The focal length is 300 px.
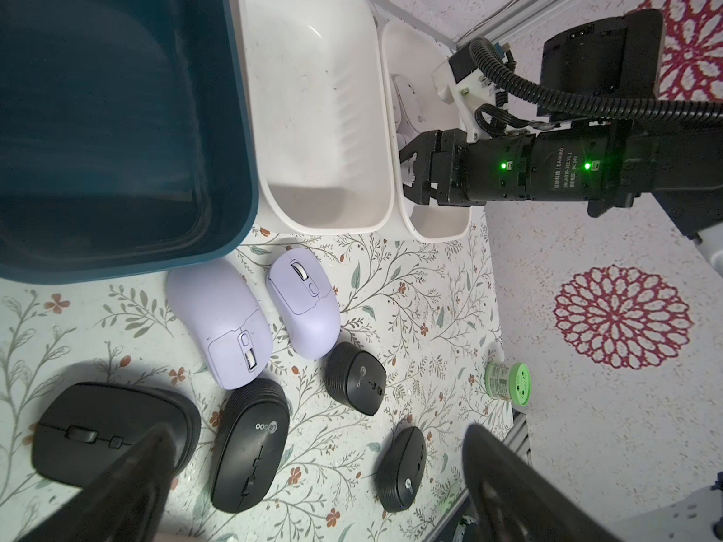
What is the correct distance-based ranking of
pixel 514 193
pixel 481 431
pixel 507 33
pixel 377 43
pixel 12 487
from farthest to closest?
pixel 507 33 > pixel 377 43 > pixel 514 193 > pixel 12 487 > pixel 481 431

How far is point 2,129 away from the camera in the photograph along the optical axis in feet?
0.53

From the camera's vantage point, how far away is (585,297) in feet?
2.07

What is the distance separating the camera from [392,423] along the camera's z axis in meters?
0.41

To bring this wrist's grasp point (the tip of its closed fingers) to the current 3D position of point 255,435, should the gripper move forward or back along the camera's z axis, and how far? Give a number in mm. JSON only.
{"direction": "forward", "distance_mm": 144}

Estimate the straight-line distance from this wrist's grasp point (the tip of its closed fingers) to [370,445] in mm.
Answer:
318

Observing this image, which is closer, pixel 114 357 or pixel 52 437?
pixel 52 437

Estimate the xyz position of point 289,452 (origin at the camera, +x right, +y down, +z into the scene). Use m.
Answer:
(-0.073, 0.169, 0.294)

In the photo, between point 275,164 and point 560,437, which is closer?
point 275,164

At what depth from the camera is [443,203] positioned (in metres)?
0.32

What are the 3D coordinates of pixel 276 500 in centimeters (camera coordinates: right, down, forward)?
(-8.2, 20.4, 28.1)

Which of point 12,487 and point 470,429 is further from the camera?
point 12,487

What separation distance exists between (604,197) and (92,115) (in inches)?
15.22

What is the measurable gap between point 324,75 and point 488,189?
221 mm

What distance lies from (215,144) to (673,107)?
315 millimetres

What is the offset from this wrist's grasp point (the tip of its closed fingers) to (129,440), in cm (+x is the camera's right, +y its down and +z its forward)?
(-13.5, 5.2, 8.1)

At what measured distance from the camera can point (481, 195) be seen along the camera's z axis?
306 millimetres

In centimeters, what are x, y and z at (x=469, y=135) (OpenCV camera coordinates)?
(11.0, -13.2, 33.1)

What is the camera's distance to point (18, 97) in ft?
0.55

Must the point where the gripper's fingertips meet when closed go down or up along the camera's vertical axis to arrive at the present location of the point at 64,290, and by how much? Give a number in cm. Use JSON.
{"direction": "up", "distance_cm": 3.7}

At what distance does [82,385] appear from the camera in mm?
172

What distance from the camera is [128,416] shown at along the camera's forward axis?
179 millimetres

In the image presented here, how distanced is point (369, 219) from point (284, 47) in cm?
19.4

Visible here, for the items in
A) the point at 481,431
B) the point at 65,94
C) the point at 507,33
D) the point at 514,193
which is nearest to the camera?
the point at 481,431

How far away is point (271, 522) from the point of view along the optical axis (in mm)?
275

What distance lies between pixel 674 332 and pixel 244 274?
686 millimetres

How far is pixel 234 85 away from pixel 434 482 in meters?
0.53
